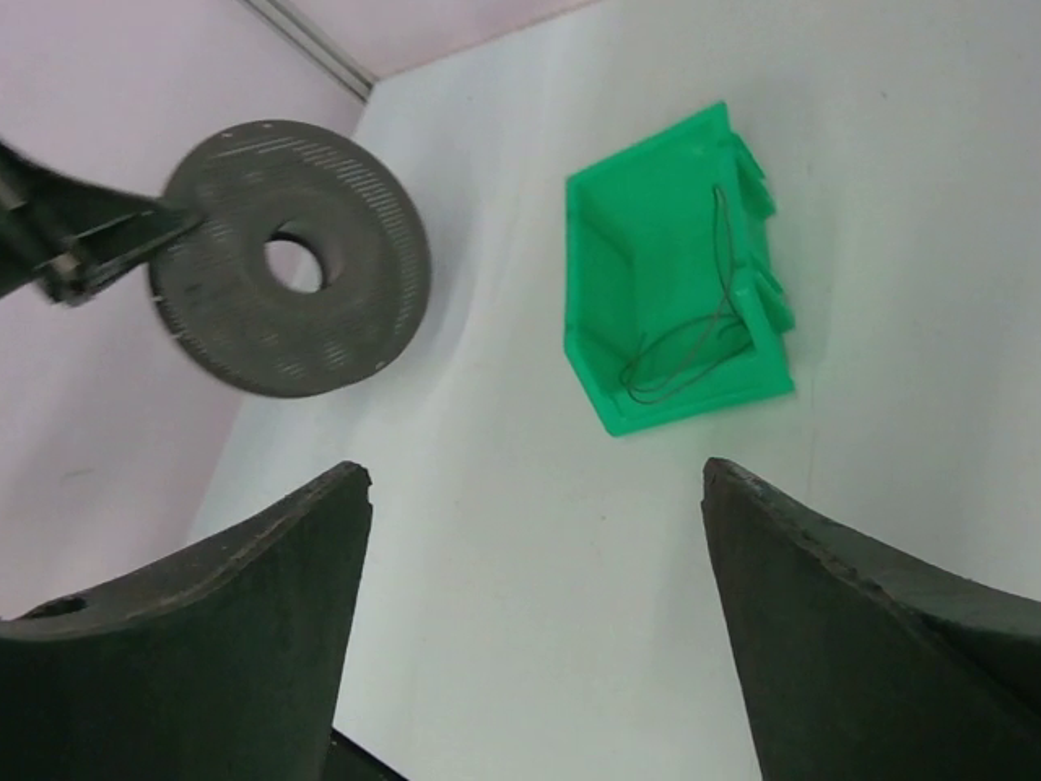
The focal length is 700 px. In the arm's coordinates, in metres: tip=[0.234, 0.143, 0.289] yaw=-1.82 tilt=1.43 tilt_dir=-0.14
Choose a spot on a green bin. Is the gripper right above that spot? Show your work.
Green bin: at (677, 313)
Going straight down, the gripper lands at: (882, 648)
Error right in the picture: about -0.082 m
Error up in the picture: about 0.228 m
Picture right, in the arm's axes = (cos(yaw), sin(yaw)) = (cos(-1.82), sin(-1.82)) = (-0.247, -0.969)
Picture up, in the arm's axes = (-sin(yaw), cos(yaw)) = (0.969, -0.247)
Move = error right * picture right + error up * picture up = -0.082 * (-0.247, -0.969) + 0.228 * (0.969, -0.247) = (0.241, 0.023) m
Target = tip + move = (0.234, 0.143) + (0.241, 0.023) = (0.475, 0.166) m
Length of the move = sqrt(0.241^2 + 0.023^2) = 0.242 m
Lined up (within 0.02 m)? 0.242 >= 0.02, so no
